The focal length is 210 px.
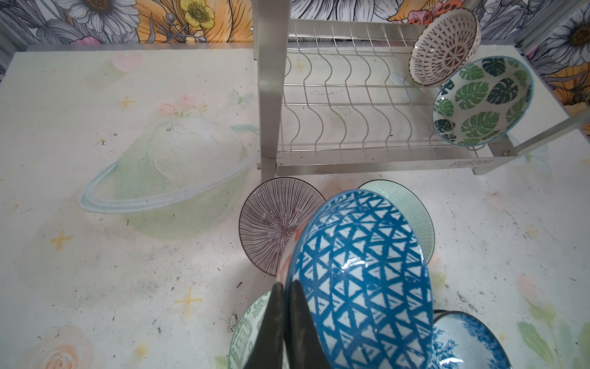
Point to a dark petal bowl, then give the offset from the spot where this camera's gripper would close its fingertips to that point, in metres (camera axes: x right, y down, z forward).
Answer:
[445,46], offset (0.301, -0.284, 0.298)

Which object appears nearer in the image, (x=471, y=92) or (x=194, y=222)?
(x=194, y=222)

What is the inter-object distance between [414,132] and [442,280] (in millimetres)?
240

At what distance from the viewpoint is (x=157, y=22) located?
0.412m

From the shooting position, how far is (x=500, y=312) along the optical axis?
0.288m

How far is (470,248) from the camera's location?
0.319m

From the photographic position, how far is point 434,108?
0.365 metres

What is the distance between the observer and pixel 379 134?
0.384 metres

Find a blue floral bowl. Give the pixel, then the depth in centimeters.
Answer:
(462, 345), 22.9 centimeters

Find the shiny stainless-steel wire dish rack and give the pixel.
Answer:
(351, 166)

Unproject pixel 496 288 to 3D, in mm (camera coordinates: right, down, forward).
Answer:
(304, 150, 300)

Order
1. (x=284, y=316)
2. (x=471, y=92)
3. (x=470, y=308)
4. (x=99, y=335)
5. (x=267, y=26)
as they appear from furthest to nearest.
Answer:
1. (x=471, y=92)
2. (x=470, y=308)
3. (x=99, y=335)
4. (x=267, y=26)
5. (x=284, y=316)

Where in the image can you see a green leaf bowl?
(481, 102)

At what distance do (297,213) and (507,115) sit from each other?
0.342m

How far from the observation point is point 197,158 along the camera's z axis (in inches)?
13.11

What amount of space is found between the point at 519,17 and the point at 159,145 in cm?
88.5

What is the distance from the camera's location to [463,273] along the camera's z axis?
304 mm

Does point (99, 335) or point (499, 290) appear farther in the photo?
point (499, 290)

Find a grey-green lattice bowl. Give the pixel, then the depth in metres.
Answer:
[246, 332], 0.206 metres

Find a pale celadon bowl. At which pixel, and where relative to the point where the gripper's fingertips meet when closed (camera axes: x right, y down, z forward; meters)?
(412, 211), offset (0.172, -0.008, 0.190)

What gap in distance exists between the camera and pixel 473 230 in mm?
331

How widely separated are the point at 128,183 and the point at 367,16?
55.9cm

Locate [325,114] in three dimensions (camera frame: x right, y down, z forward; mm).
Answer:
(71, -111, 389)
